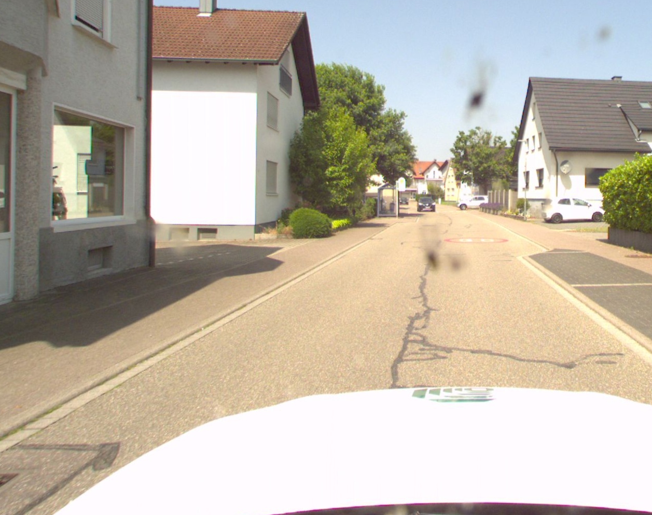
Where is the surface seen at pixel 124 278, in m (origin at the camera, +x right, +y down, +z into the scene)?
(-3.34, 0.30, 10.01)

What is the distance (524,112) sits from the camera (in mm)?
33911

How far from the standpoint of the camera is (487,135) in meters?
60.9

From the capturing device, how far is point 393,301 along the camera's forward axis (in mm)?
7694

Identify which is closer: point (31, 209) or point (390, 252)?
point (31, 209)

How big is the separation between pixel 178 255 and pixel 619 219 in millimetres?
13004

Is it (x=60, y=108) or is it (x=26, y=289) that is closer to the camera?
(x=26, y=289)

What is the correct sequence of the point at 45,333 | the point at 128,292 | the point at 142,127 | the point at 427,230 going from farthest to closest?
the point at 427,230
the point at 142,127
the point at 128,292
the point at 45,333

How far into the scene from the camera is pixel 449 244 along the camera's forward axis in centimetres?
1654

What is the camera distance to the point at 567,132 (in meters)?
28.3

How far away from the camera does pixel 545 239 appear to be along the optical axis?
17.2 m

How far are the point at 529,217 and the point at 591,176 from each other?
15.4ft

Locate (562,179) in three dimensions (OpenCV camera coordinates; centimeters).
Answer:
(1449, -463, 2836)

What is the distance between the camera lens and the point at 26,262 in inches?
314

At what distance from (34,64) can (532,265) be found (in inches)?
368

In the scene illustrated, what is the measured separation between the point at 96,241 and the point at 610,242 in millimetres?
14116

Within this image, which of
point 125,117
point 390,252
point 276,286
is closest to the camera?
point 276,286

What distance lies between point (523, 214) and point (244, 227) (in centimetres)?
2037

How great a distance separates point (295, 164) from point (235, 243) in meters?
6.74

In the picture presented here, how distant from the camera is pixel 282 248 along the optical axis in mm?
15890

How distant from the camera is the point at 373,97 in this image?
3678 centimetres

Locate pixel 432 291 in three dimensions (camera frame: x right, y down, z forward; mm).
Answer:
(1810, 559, 8300)

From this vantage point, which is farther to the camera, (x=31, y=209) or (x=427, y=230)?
(x=427, y=230)
